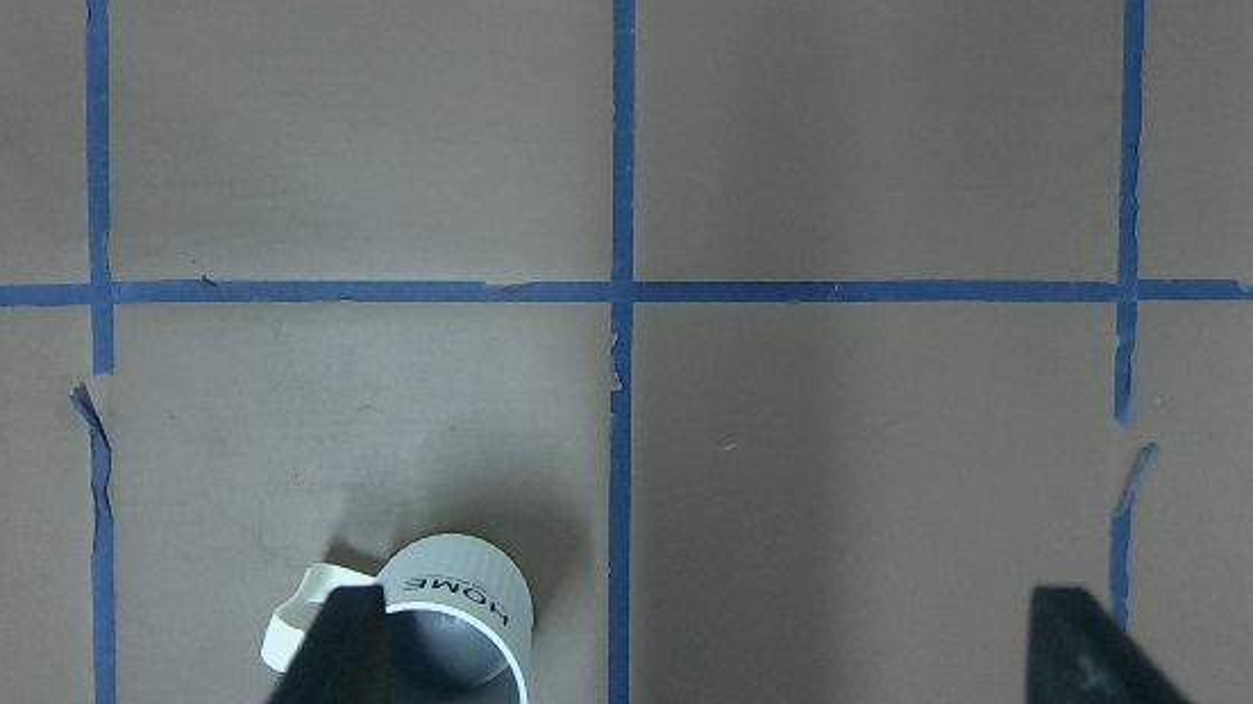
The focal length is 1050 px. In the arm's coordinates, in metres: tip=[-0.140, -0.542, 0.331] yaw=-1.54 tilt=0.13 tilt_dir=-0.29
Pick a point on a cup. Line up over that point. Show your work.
Cup: at (459, 600)
Where the gripper would land: (623, 366)
Gap right in the image ≈ -0.069 m
Gap up in the image ≈ -0.081 m
Image right, in the arm's axes = (cos(yaw), sin(yaw)) = (cos(-1.54), sin(-1.54)) = (0.031, -1.000)
Image up, in the arm's axes = (-sin(yaw), cos(yaw)) = (1.000, 0.031)
Move = gap right · image right + gap up · image up = -0.069 · (0.031, -1.000) + (-0.081) · (1.000, 0.031) = (-0.083, 0.066) m
New position = tip + move = (-0.140, -0.542) + (-0.083, 0.066) = (-0.223, -0.476) m
Length of the move = √((-0.083)² + 0.066²) = 0.106 m
Already lined up (within 0.02 m)? 0.106 ≥ 0.02, so no
